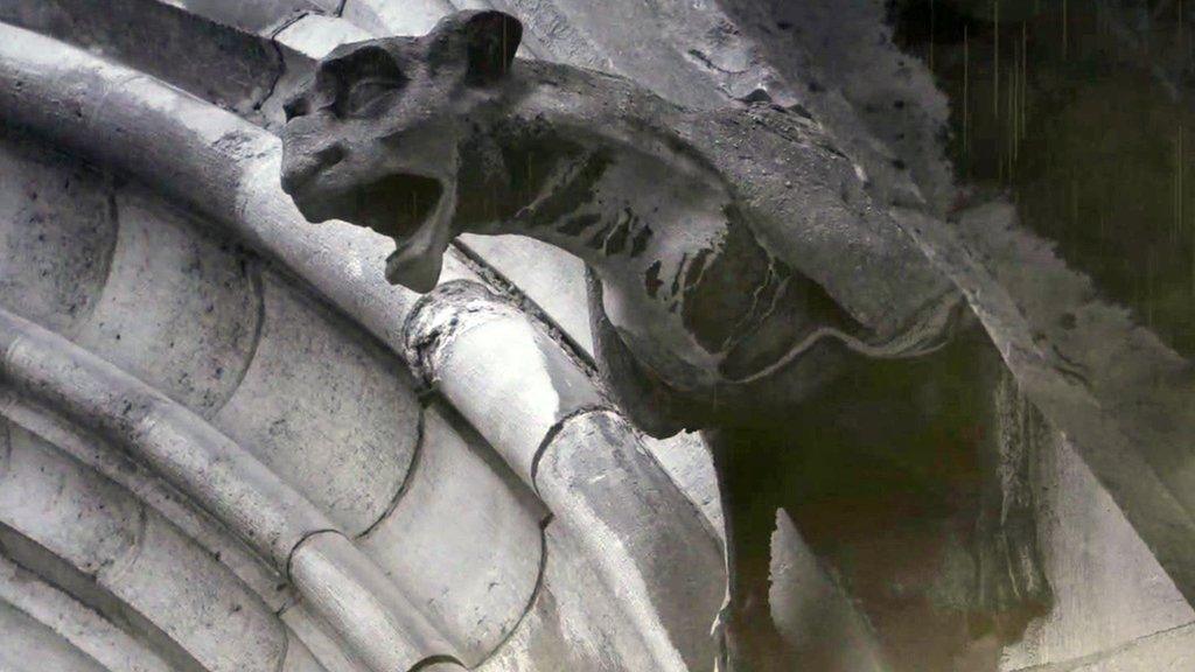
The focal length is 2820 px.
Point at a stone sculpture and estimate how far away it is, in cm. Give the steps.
Pixel: (664, 261)
Edge pixels: (342, 47), (1047, 590)
Span in pixels = √((1047 − 342)² + (590 − 47)²) = 890 px
Real span ≈ 110.0 cm
Depth = focal length × real span ÷ span in pixels = 2820 × 110.0 ÷ 890 = 348.5 cm
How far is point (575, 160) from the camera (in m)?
3.470
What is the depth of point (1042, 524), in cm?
366.4
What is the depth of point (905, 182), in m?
2.897
